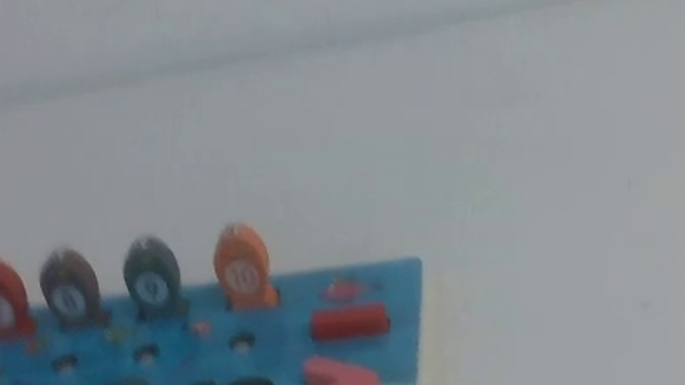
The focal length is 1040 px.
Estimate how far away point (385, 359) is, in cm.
41.7
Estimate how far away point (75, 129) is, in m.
0.69
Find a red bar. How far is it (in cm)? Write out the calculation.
Position in the image: (354, 321)
Endpoints: (312, 327), (389, 318)
Span in pixels = √((389 − 312)² + (327 − 318)²) = 78 px
Real span ≈ 3.2 cm
Depth = focal length × real span / span in pixels = 1040 × 3.2 / 78 = 42.7 cm
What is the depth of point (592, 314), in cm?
41.8
